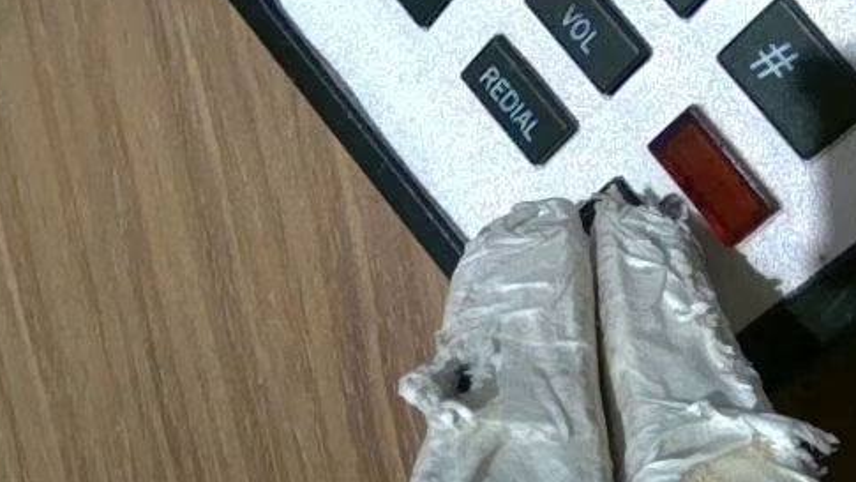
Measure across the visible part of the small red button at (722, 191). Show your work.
Actual size ≈ 1.4 cm
Endpoints: (670, 125), (754, 232)
Size in pixels = √((754 - 670)² + (232 - 125)²) = 136 px
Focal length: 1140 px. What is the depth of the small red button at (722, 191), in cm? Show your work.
Distance = focal length · actual size / size in pixels = 1140 · 1.4 / 136 = 11.7 cm
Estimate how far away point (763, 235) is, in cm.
11.8
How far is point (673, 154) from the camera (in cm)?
12.0
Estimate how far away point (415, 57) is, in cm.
13.3
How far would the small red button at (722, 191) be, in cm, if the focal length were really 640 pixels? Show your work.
Distance = focal length · actual size / size in pixels = 640 · 1.4 / 136 = 6.6 cm
